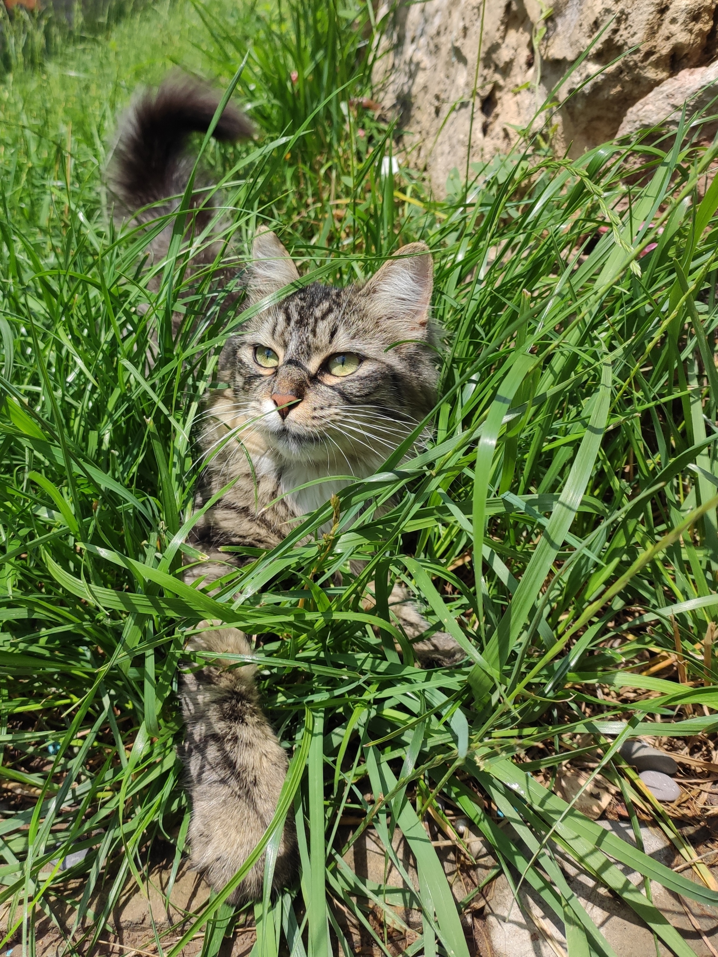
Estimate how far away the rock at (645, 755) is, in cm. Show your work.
Opposite edges: (621, 745), (674, 773)
True size ≈ 2.4 cm
Size in pixels = √((674 - 621)² + (773 - 745)²) = 60 px
Focal length ≈ 710 px
Distance = focal length · true size / size in pixels = 710 · 2.4 / 60 = 28.4 cm
